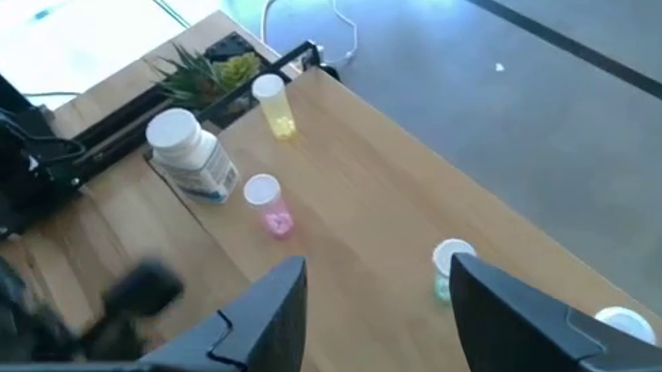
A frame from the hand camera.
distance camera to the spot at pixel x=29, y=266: 571mm
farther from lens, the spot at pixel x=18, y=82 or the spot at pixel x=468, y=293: the spot at pixel x=18, y=82
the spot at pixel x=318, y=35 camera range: 1992mm
